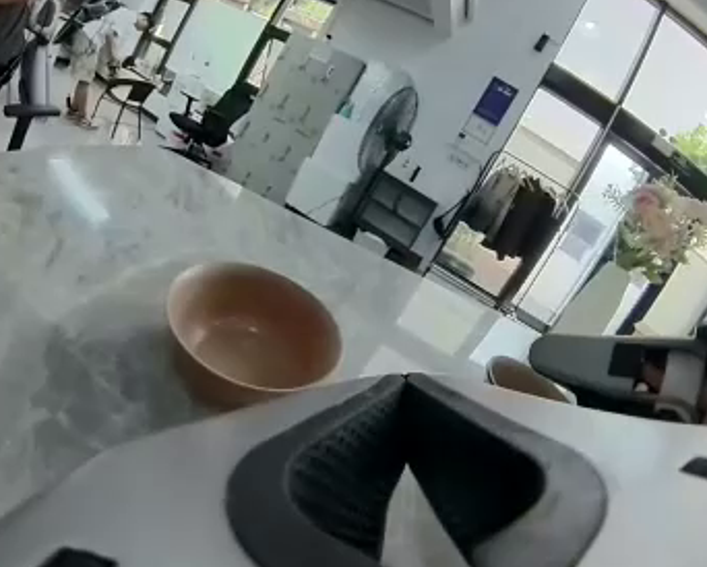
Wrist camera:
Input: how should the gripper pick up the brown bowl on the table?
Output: pinch it gently by the rim with one finger inside and one outside, then lift it straight up.
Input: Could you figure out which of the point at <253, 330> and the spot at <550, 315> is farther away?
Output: spot at <550, 315>
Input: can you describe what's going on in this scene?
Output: a gripper is over a shiny marble-look tabletop with a brownish bowl on it, and the whole view is tilted. behind it is a bright room with office chairs, a standing fan, a clothes rack and big windows. there are also some pale flowers off to the right.
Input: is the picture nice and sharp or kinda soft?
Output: it's a bit soft and grainy, especially in the background.
